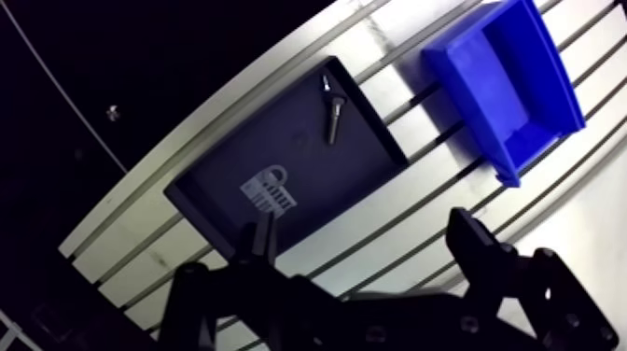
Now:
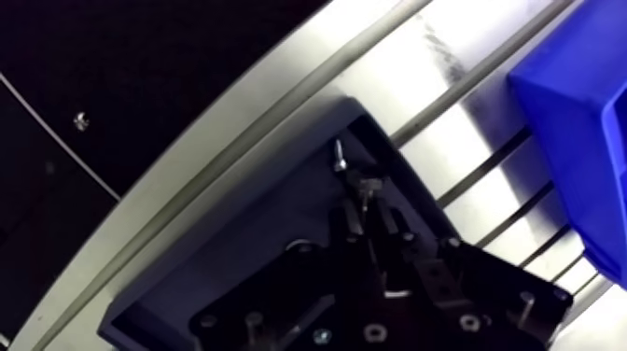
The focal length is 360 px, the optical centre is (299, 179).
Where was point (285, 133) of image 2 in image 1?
[296, 73]
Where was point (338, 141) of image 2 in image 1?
[324, 76]
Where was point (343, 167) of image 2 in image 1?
[327, 89]
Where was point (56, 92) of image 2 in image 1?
[93, 85]
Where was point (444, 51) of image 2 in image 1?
[382, 35]
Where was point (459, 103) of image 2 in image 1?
[391, 64]
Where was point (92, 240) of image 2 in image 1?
[173, 133]
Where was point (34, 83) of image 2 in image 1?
[73, 74]
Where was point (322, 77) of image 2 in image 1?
[316, 46]
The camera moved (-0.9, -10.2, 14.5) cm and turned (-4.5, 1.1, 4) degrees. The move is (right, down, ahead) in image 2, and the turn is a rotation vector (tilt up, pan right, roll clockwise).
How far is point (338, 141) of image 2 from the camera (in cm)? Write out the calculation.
Same point in image 1: (324, 76)
Lens distortion: small
Without the rotation = (324, 76) rotated by (4.5, -1.1, -4) degrees = (309, 43)
Shift in y = 43 - 141 = -98 px
Pixels from centre = 43 - 179 = -136 px
Depth = (focal length * move down - pixels from centre * move ahead) / shift = (360 * (-10.2) - (-136) * 14.5) / (-98) = (-3672 - (-1972)) / (-98) = -1700 / (-98) = 17.3 cm
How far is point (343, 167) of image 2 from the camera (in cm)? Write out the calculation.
Same point in image 1: (327, 89)
Lens distortion: small
Without the rotation = (327, 89) rotated by (4.5, -1.1, -4) degrees = (313, 57)
Shift in y = 57 - 167 = -110 px
Pixels from centre = 57 - 179 = -122 px
Depth = (focal length * move down - pixels from centre * move ahead) / shift = (360 * (-10.2) - (-122) * 14.5) / (-110) = (-3672 - (-1769)) / (-110) = -1903 / (-110) = 17.3 cm
